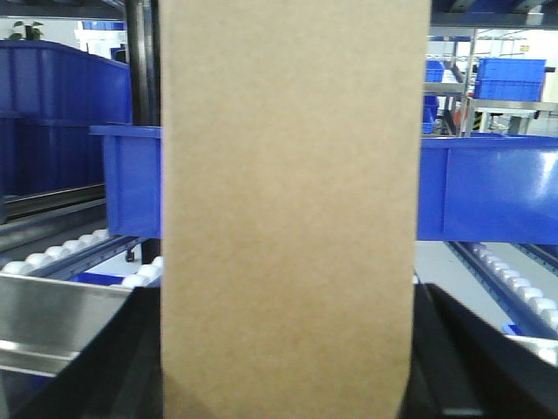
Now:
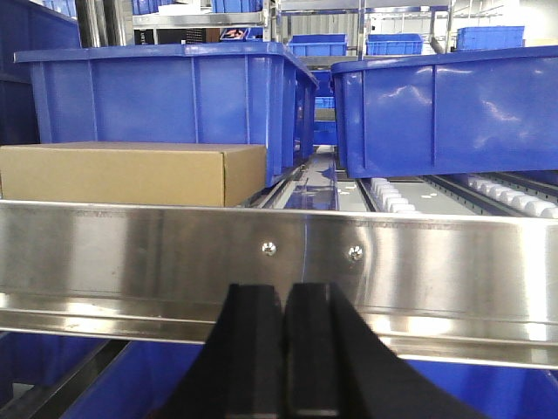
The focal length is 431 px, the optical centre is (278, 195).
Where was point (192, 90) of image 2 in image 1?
hidden
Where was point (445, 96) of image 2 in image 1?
[458, 176]
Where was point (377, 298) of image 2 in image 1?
hidden
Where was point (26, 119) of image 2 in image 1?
[81, 158]
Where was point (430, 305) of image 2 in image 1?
hidden
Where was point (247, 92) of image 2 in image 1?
hidden
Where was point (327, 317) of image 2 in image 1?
on the gripper
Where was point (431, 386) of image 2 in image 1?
on the gripper
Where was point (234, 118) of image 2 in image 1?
hidden
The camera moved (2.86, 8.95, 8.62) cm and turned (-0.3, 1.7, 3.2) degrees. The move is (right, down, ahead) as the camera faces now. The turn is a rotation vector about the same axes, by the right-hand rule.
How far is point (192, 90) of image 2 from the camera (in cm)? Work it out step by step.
Same point in image 1: hidden, so can't triangulate
Depth ≈ 52.1 cm
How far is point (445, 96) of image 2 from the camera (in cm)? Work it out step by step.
Same point in image 1: (458, 176)
Lens distortion: small
Without the rotation = (458, 176) rotated by (0.3, -1.7, -3.2) degrees = (442, 164)
Parallax in y = 164 - 96 = 68 px
Pixels from centre = 164 - 195 = -31 px
Depth = (focal length * move down - pixels from centre * move ahead) / parallax = (431 * 8.95 - (-31) * 8.62) / 68 = (3857.45 - (-267.22)) / 68 = 4124.67 / 68 = 60.7 cm
